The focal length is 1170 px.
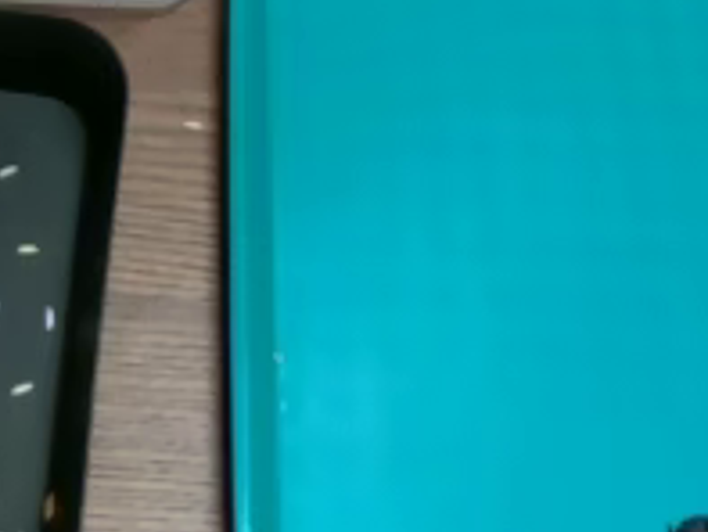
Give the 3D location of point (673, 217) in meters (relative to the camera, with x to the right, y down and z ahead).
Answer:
(0.106, -0.018, 0.433)

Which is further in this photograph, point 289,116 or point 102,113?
point 289,116

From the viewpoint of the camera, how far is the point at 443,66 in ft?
1.400

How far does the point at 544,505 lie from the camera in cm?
39.1

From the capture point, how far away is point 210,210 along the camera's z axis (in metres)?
0.391

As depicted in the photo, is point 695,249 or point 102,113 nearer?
point 102,113

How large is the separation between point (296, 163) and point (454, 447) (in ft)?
0.342

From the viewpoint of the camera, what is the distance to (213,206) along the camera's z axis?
0.392 m

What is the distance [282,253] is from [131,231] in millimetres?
50

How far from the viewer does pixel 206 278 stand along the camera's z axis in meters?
0.385

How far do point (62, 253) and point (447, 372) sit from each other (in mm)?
129

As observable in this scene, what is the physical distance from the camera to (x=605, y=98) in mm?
440

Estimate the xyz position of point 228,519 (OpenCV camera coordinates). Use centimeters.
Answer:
(-4.0, 7.7, 36.5)

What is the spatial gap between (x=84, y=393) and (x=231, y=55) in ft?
0.414

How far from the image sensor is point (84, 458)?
0.329 metres

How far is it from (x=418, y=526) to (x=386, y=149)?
0.124 metres

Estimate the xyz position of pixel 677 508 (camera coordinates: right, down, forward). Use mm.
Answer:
(97, 74, 402)

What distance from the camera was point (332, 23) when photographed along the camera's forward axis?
420mm

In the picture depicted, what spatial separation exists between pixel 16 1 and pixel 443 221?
165 mm

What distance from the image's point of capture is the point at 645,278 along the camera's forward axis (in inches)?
16.67
